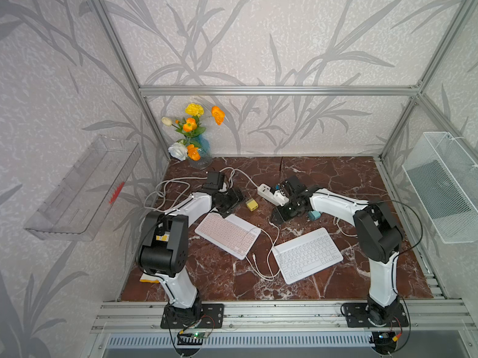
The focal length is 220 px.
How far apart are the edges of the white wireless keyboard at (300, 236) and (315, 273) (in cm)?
14.7
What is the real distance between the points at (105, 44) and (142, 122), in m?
0.323
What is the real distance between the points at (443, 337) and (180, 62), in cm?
133.2
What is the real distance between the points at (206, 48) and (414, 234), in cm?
116.3
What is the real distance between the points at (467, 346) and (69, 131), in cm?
136.8
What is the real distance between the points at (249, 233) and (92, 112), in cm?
70.1
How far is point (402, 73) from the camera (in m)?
0.932
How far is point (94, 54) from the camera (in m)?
0.742
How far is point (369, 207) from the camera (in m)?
0.564
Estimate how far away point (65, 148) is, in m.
0.639
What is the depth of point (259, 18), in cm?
77.8
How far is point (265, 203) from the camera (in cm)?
104.0
